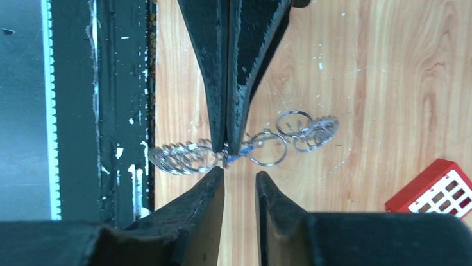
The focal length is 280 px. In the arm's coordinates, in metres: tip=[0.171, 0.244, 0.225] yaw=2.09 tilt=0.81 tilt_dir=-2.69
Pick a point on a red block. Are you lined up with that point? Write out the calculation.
Red block: at (442, 193)
Going straight down, the gripper lands at: (236, 143)
Error right in the picture: about 0.254 m
Error up in the picture: about -0.062 m
Picture right, in the arm's axes = (cos(yaw), sin(yaw)) = (cos(2.09), sin(2.09)) = (-0.496, 0.868)
Picture up, in the arm's axes = (-sin(yaw), cos(yaw)) = (-0.868, -0.496)
Move = error right * picture right + error up * picture up = 0.254 * (-0.496, 0.868) + (-0.062) * (-0.868, -0.496) = (-0.072, 0.251) m
Goal = tip + move = (0.171, 0.244) + (-0.072, 0.251) = (0.099, 0.495) m
Distance to move = sqrt((-0.072)^2 + 0.251^2) = 0.261 m
Lined up (within 0.02 m)? 0.261 >= 0.02, so no
